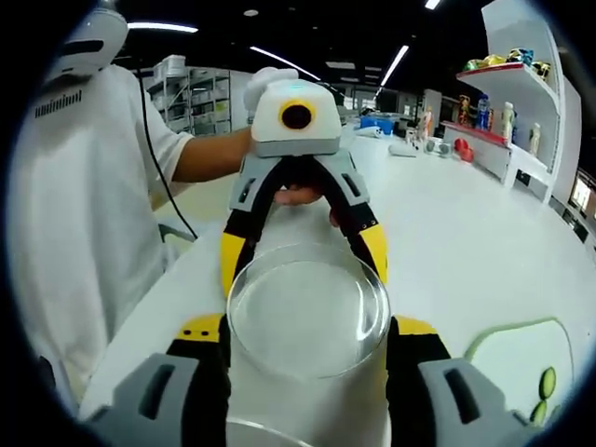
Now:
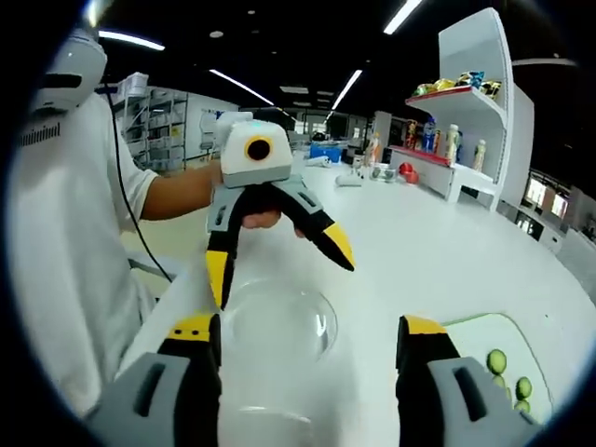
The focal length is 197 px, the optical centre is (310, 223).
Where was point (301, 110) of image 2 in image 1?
[349, 85]
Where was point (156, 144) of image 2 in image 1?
[201, 120]
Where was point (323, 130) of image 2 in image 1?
[373, 107]
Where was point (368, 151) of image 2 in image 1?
[420, 125]
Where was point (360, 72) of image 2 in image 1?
[407, 48]
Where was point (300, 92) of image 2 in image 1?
[346, 68]
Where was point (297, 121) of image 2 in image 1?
[346, 97]
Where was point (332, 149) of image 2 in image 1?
[384, 121]
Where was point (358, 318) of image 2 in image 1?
[414, 312]
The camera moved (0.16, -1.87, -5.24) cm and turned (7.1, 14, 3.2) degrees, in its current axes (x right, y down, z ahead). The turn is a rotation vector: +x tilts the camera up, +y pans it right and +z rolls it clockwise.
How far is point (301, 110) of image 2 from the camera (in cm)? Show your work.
In image 1: (349, 85)
Lens distortion: too large to triangulate
Estimated depth ≈ 569.8 cm
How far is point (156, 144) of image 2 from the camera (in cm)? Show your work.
In image 1: (201, 120)
Lens distortion: too large to triangulate
Estimated depth ≈ 325.9 cm
